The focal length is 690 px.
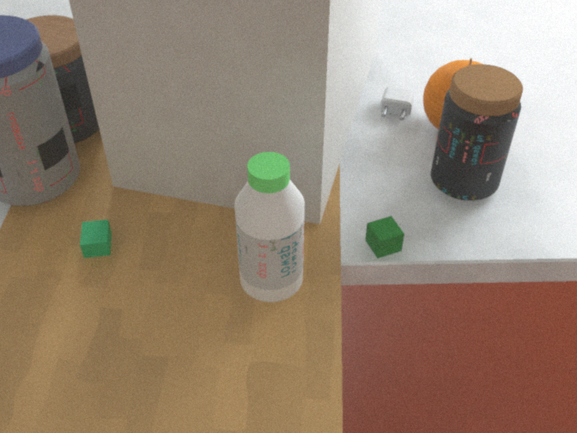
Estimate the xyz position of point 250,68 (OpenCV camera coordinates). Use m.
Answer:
(-0.029, -0.111, 0.522)

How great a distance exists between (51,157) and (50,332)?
0.530ft

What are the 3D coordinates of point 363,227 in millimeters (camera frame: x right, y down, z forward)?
(67, 10, 616)

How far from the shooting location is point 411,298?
5.213 ft

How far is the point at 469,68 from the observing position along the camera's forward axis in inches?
23.41

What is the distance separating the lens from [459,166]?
1.997 feet

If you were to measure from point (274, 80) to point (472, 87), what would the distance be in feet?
0.56

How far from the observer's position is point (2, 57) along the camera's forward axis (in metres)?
0.54

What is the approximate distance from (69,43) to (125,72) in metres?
0.12

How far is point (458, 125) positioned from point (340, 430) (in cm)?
27.0

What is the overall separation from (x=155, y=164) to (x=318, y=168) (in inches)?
5.91

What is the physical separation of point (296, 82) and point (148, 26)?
118 mm

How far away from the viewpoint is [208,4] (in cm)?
49.3

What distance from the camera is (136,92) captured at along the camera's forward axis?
1.858 feet

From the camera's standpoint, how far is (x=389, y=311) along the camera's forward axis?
1562 mm

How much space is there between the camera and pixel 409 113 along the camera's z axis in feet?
2.38

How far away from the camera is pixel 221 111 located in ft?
1.83

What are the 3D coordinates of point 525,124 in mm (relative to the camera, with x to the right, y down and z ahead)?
(245, -96, 722)
